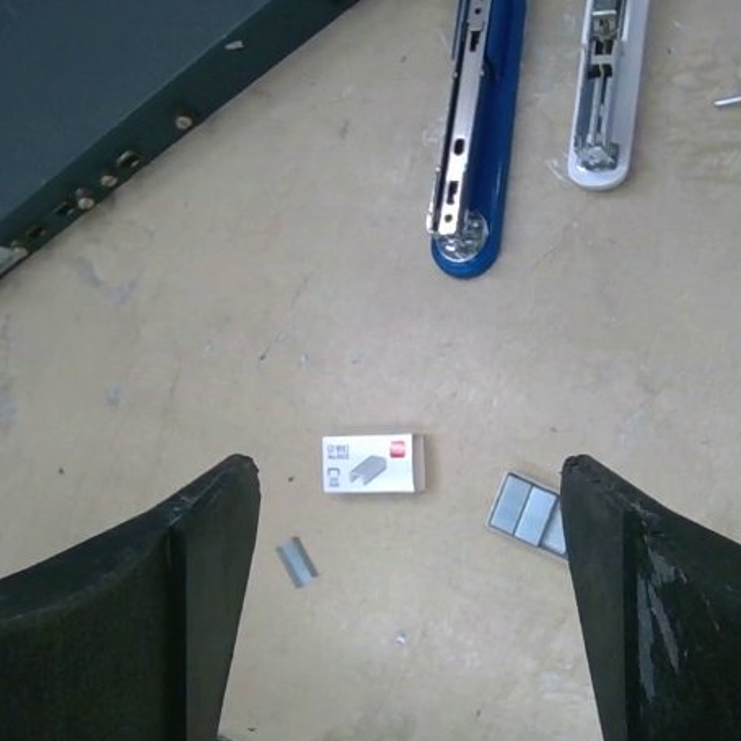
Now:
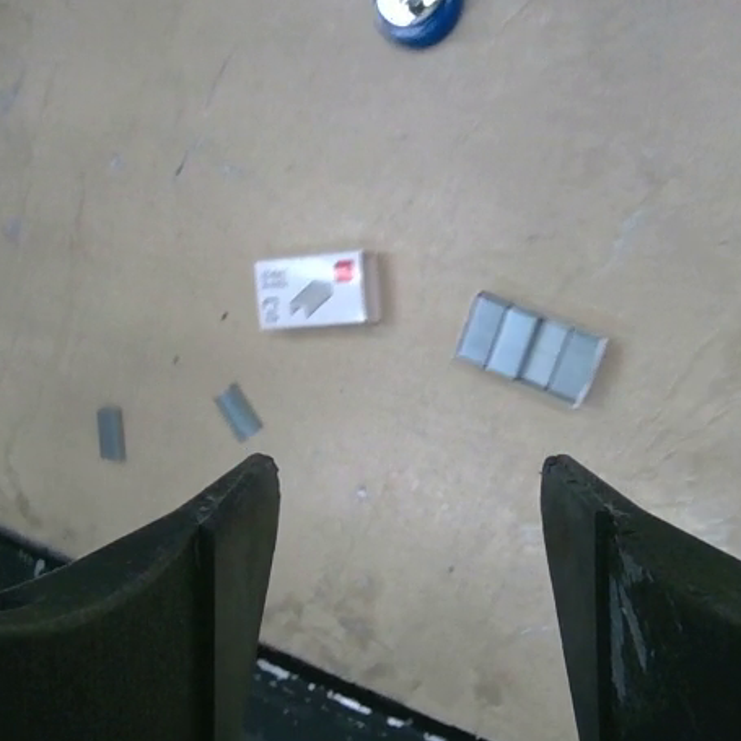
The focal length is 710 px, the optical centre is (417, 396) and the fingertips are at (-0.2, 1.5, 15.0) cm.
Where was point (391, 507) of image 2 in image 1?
[427, 653]
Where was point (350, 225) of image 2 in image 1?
[403, 410]
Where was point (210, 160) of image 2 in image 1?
[289, 351]
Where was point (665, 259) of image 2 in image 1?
[660, 452]
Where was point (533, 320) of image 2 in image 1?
[553, 497]
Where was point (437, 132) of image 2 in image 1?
[476, 342]
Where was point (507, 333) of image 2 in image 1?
[531, 506]
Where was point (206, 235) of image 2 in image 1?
[280, 411]
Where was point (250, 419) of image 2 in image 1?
[307, 568]
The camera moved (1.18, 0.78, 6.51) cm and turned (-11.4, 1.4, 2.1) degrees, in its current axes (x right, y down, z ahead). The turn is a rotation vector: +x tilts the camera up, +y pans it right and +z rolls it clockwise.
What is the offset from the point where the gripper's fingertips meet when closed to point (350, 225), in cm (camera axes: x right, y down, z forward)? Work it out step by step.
In image 1: (403, 410)
Lens distortion: small
Corrected for the turn = (403, 410) rotated by (11.4, -1.4, -2.1) degrees = (383, 268)
Parallax in y = 268 - 225 = 43 px
Pixels from centre = 268 - 396 = -128 px
Depth = (focal length * move down - pixels from centre * move ahead) / parallax = (710 * 0.78 - (-128) * 6.51) / 43 = (553.8 - (-833.28)) / 43 = 1387.08 / 43 = 32.3 cm
Right of the camera = (x - centre x) * depth / focal length = (350 - 417) * 32.3 / 710 = -3.0 cm
Down from the camera = (y - centre y) * depth / focal length = (225 - 396) * 32.3 / 710 = -7.8 cm
From the fingertips = (right, down, depth) - fingertips = (-3.0, -7.8, 32.3) - (-0.2, 1.5, 15.0) = (-2.8, -9.3, 17.3) cm
Between the fingers? no
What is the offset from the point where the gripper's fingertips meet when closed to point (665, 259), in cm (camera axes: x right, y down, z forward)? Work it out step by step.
In image 1: (660, 452)
Lens distortion: small
Corrected for the turn = (660, 452) rotated by (11.4, -1.4, -2.1) degrees = (641, 302)
Parallax in y = 302 - 259 = 43 px
Pixels from centre = 302 - 396 = -94 px
Depth = (focal length * move down - pixels from centre * move ahead) / parallax = (710 * 0.78 - (-94) * 6.51) / 43 = (553.8 - (-611.94)) / 43 = 1165.74 / 43 = 27.1 cm
Right of the camera = (x - centre x) * depth / focal length = (665 - 417) * 27.1 / 710 = 9.5 cm
Down from the camera = (y - centre y) * depth / focal length = (259 - 396) * 27.1 / 710 = -5.2 cm
From the fingertips = (right, down, depth) - fingertips = (9.5, -5.2, 27.1) - (-0.2, 1.5, 15.0) = (9.7, -6.7, 12.1) cm
Between the fingers? no
